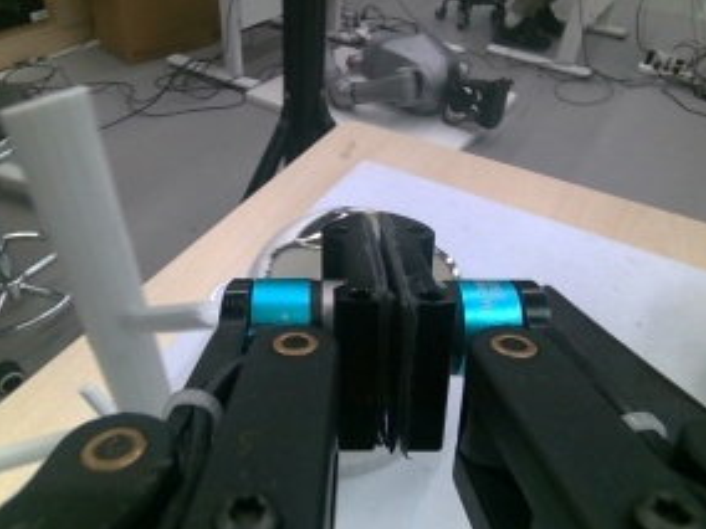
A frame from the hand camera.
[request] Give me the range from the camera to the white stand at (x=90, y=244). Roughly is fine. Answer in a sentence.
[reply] The white stand at (x=90, y=244) has a depth from the camera of 14cm.
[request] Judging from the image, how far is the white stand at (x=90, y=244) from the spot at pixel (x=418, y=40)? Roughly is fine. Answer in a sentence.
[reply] The white stand at (x=90, y=244) and the spot at pixel (x=418, y=40) are 195cm apart.
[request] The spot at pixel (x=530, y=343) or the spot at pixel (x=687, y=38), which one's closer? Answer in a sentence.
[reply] Looking at the spot at pixel (x=687, y=38) and the spot at pixel (x=530, y=343), the camera sits closer to the spot at pixel (x=530, y=343).
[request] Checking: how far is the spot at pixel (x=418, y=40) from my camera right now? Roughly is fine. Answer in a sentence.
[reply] Measured from the camera, the spot at pixel (x=418, y=40) is 190cm away.
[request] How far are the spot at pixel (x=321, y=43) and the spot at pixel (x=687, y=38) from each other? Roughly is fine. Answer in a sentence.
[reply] The real-world distance between the spot at pixel (x=321, y=43) and the spot at pixel (x=687, y=38) is approximately 261cm.
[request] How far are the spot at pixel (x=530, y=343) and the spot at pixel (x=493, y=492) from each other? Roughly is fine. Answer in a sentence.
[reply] The estimated distance from the spot at pixel (x=493, y=492) to the spot at pixel (x=530, y=343) is 2cm.
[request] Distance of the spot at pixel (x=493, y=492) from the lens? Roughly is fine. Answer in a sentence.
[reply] Looking through the camera, the spot at pixel (x=493, y=492) is about 8cm away.
